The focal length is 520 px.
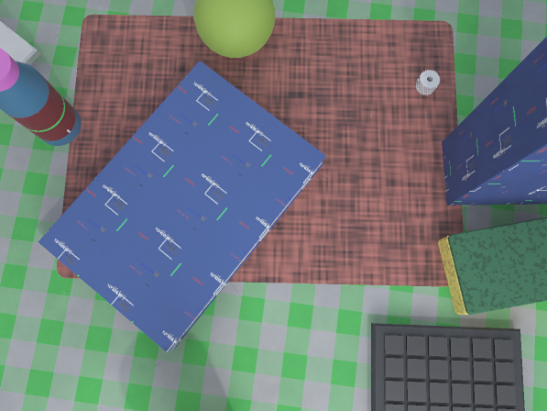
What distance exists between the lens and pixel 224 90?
1.599ft

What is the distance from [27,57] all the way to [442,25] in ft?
1.37

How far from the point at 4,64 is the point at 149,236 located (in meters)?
0.18

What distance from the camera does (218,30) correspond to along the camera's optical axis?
1.519 feet

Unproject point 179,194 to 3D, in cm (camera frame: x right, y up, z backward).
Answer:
(-8.6, 1.0, -46.7)

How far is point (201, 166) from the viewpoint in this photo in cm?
47.2

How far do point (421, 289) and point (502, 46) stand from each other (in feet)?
0.86

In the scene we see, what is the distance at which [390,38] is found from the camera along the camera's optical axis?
1.722 feet

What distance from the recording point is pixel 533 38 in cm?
52.5

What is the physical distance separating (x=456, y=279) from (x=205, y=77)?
0.964 ft

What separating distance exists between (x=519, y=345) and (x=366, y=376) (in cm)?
13.6

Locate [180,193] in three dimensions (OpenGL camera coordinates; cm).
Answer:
(-8.5, 1.1, -46.7)

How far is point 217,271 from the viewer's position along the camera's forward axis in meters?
0.45

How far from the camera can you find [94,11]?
20.92 inches

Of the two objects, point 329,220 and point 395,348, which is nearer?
point 395,348

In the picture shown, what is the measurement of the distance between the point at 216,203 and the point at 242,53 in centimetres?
14.4

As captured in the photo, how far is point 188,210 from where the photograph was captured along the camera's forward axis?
0.46 meters

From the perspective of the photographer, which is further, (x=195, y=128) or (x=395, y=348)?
(x=195, y=128)

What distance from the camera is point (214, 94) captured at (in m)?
0.49

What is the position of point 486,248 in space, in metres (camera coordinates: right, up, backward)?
(0.185, -0.037, -0.447)
